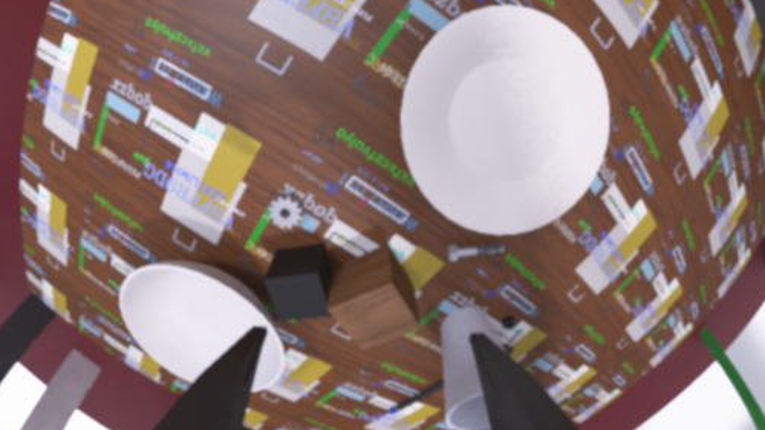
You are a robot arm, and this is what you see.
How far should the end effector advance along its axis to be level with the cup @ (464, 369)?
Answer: 6.0 centimeters
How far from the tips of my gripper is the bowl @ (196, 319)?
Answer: 25.2 centimeters
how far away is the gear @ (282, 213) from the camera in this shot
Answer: 24.7 centimeters
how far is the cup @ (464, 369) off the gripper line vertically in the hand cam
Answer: Down: 8.9 centimeters
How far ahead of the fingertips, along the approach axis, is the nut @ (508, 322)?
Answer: 12.7 centimeters
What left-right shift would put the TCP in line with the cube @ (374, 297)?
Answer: Right: 0.6 centimeters
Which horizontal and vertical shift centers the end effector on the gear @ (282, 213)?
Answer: Left: 6.5 centimeters and up: 1.7 centimeters
